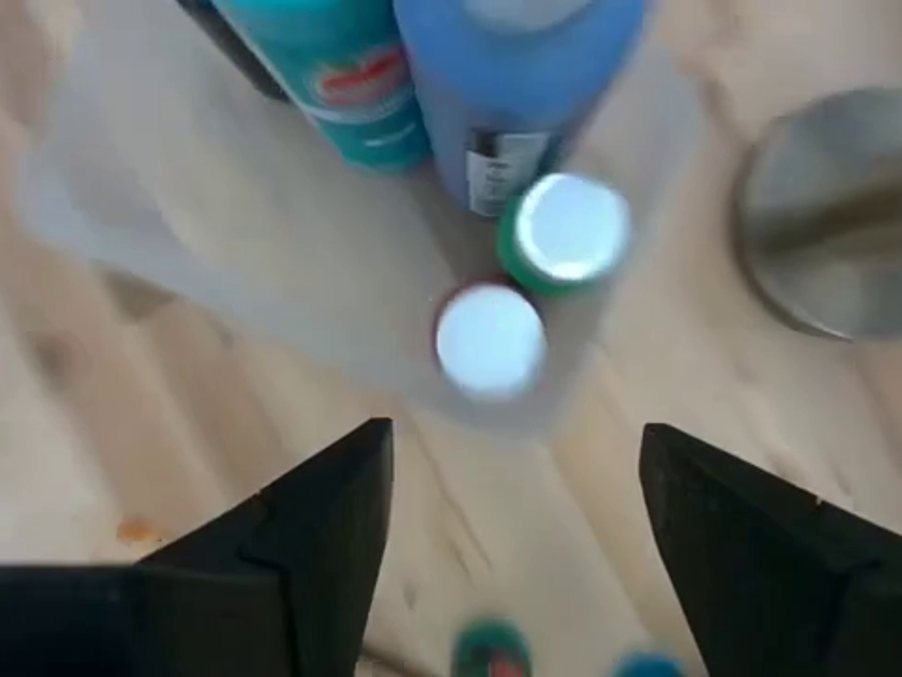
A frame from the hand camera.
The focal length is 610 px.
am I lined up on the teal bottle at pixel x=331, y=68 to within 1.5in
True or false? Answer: false
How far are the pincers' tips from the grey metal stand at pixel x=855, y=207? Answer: 17.0cm
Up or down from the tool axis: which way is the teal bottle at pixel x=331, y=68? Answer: up
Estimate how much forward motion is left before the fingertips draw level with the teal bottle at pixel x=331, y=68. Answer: 5.7cm
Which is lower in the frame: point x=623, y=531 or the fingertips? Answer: point x=623, y=531
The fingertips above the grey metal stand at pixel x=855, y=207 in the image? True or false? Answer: false
